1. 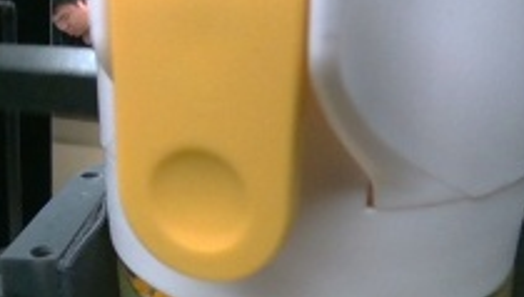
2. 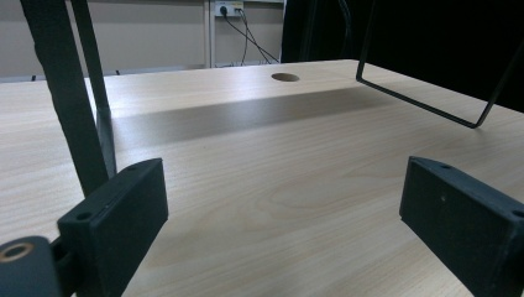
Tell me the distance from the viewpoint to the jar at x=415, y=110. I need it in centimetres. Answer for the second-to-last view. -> 5.5 centimetres
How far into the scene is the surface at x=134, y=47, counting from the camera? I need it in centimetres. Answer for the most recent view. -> 113.4 centimetres
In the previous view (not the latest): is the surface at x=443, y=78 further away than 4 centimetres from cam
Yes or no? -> yes
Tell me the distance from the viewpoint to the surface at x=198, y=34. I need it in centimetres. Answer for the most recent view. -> 123.3 centimetres
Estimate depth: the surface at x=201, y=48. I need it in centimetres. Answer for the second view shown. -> 127.2 centimetres
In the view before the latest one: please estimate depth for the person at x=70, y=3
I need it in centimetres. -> 211.6 centimetres
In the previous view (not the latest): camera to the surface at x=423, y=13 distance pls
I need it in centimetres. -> 5.2 centimetres
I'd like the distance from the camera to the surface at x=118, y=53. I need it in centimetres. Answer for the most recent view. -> 111.9 centimetres
